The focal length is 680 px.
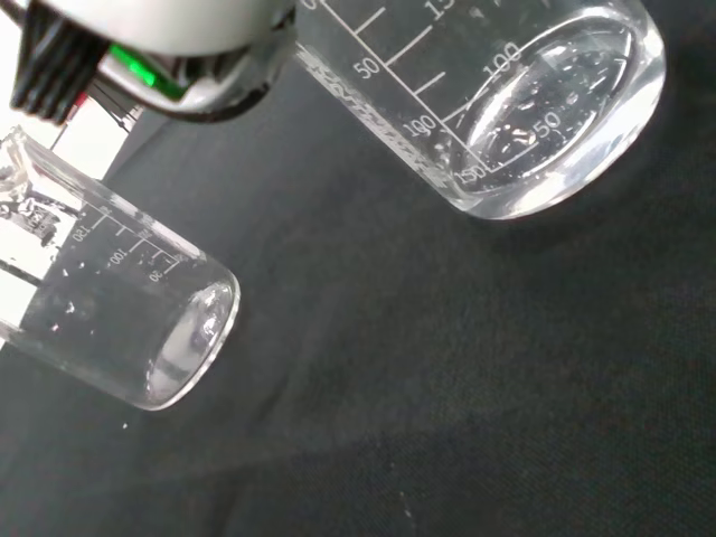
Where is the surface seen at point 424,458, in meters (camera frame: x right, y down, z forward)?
(0.013, 0.040, 0.146)

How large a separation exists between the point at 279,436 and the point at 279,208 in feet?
0.404

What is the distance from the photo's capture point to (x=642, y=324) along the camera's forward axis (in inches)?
4.91

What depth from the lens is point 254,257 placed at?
10.96 inches

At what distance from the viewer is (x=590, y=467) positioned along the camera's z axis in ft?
0.383

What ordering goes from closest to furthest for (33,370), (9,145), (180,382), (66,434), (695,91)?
(695,91)
(9,145)
(180,382)
(66,434)
(33,370)

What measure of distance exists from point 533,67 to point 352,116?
156 mm

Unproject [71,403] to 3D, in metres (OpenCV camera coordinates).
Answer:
(-0.146, 0.068, 0.348)

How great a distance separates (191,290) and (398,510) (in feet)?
0.448

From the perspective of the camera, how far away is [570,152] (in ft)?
0.485

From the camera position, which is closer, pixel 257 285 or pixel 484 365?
pixel 484 365

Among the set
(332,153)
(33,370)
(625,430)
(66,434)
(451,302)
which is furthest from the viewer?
(33,370)

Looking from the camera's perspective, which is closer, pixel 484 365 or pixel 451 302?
pixel 484 365

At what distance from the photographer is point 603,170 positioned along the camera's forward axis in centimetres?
15.1

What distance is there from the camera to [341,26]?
131 mm

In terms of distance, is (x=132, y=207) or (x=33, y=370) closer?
(x=132, y=207)

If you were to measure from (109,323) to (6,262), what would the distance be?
38 mm

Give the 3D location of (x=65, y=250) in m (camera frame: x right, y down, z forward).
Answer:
(-0.096, -0.006, 0.223)

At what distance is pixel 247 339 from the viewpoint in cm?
24.1

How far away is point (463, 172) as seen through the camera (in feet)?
0.514

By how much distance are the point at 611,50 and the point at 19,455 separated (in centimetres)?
34.9

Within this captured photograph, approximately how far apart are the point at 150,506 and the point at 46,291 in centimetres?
7.7

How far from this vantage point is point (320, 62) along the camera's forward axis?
14.3 cm
